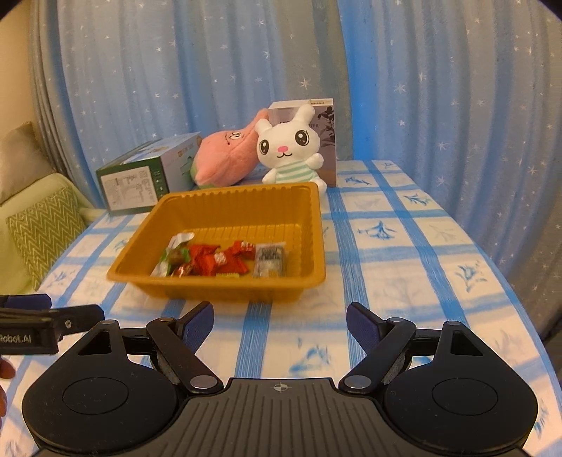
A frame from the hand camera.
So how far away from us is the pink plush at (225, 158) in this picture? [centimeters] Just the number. 54.6
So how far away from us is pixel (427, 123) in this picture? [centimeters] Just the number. 58.1
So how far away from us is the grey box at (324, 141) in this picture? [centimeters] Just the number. 50.5
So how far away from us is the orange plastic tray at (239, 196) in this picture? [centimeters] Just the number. 42.5
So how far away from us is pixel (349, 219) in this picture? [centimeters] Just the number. 44.6
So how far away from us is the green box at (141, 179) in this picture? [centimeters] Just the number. 51.4
